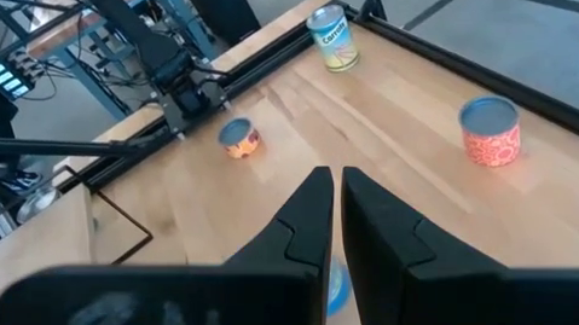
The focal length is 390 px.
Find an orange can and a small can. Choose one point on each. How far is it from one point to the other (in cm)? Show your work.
Orange can: at (238, 134), depth: about 64.5 cm
Small can: at (328, 22), depth: about 65.8 cm
Difference in the image plane: about 24.1 cm
Depth difference = 65.8 - 64.5 = 1.3 cm
Straight-line distance = sqrt(difference in the image plane^2 + depth difference^2) = sqrt(24.1^2 + 1.3^2) = 24.1 cm
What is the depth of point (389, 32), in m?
0.720
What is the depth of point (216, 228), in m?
0.563
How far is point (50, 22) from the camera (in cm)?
188.9
